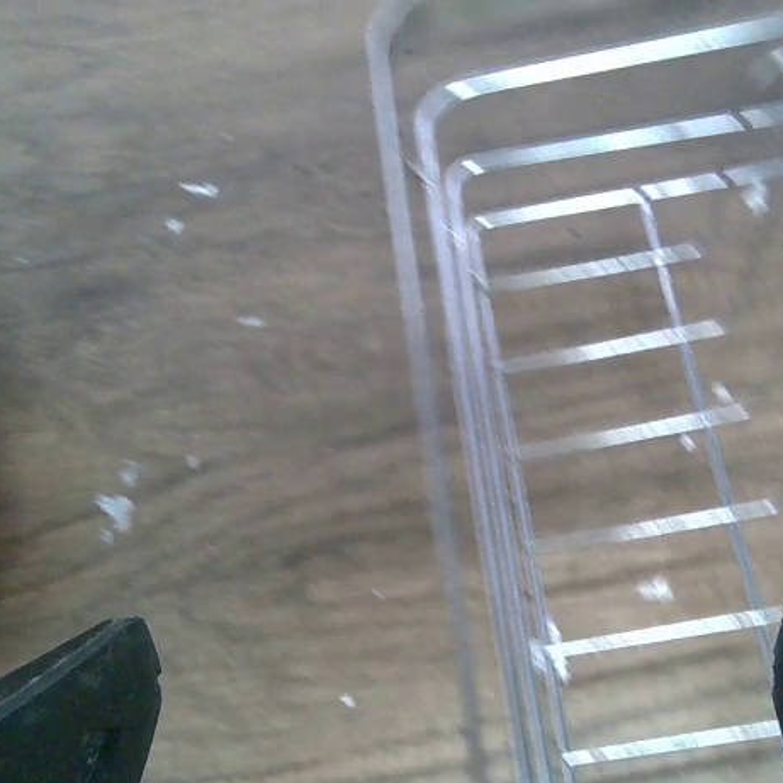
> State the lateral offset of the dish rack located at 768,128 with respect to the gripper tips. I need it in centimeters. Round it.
right 13
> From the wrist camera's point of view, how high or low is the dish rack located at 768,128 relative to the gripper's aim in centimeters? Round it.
up 6
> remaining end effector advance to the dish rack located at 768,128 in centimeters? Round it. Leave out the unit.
23
